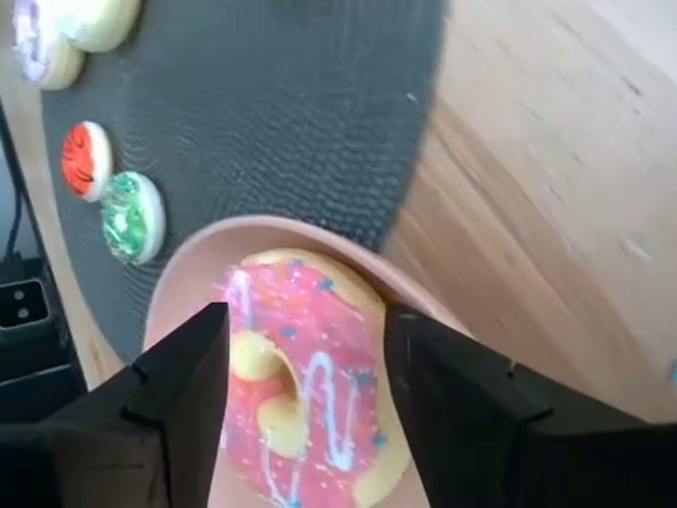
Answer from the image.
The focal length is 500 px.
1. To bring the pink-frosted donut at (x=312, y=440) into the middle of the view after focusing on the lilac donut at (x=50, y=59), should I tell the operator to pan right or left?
right
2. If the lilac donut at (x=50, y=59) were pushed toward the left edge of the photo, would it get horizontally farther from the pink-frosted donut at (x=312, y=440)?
yes
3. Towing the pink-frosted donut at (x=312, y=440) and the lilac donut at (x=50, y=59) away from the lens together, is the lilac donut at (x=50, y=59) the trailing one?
no
